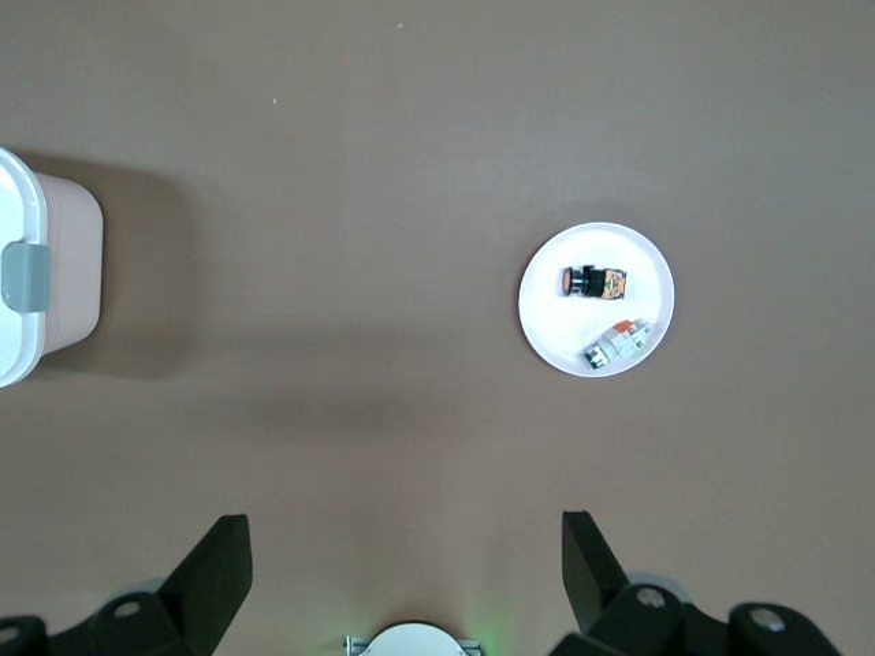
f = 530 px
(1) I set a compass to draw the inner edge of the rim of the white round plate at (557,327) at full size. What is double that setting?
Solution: approximately 17.3 cm
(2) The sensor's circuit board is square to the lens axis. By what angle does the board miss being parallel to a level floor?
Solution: approximately 9°
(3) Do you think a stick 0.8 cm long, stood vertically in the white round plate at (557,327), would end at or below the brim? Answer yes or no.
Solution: yes
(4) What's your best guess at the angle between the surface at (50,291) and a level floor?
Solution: approximately 71°
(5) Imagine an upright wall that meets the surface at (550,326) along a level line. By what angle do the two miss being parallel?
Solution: approximately 87°
